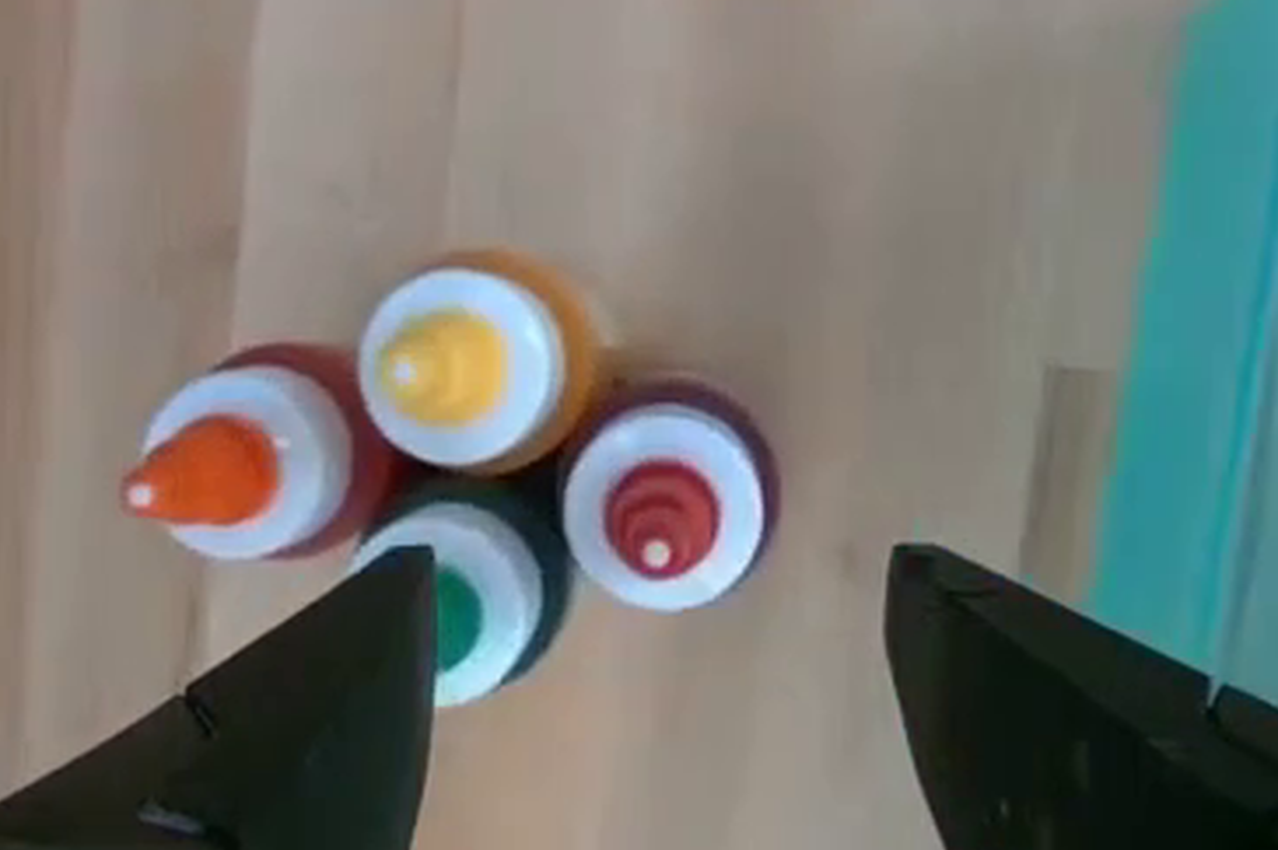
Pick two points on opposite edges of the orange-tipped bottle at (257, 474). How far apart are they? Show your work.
Real size: about 2.8 cm
Opposite edges: (208, 376), (297, 555)
Size in the image = sqrt((297 - 208)^2 + (555 - 376)^2) = 200 px
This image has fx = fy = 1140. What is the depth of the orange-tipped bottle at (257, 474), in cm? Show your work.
Depth = focal length * real size / size in the image = 1140 * 2.8 / 200 = 16.0 cm
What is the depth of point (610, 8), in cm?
24.3
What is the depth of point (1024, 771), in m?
0.083
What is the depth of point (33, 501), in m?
0.266
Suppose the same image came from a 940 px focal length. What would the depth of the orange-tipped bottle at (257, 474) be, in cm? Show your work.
Depth = focal length * real size / size in the image = 940 * 2.8 / 200 = 13.2 cm
